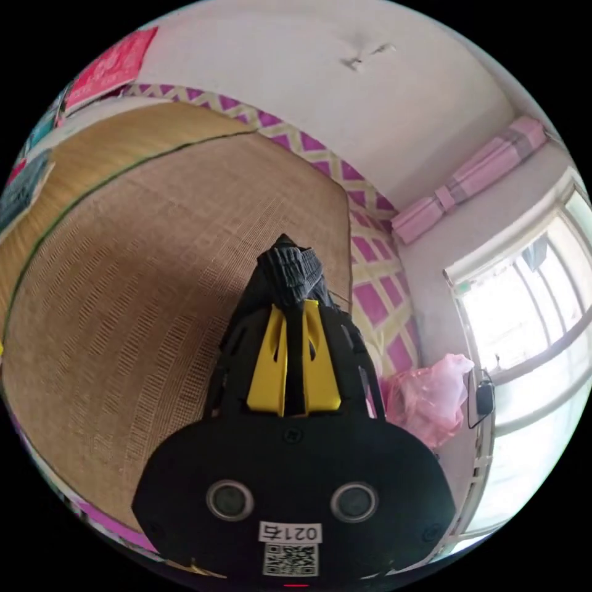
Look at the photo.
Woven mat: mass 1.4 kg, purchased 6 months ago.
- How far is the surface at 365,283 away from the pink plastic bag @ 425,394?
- Looks like 60.1 cm.
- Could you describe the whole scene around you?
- I'm looking through a round fisheye view at a large woven mat, with white walls behind it and a purple and beige geometric pattern along the mat's edge. On the right there is a bright window with a rolled or tied pink curtain above it and a pink plastic bag below. My black gripper with yellow parts fills the lower middle of the view.
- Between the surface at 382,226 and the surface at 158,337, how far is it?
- Best guess: 201.4 cm.
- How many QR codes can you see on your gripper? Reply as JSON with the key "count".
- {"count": 1}
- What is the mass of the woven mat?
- The woven mat has a mass of 1.4 kg.
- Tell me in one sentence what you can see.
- My gripper is held over a woven brown mat in a bright room, with a window and a pink plastic bag off to the right.
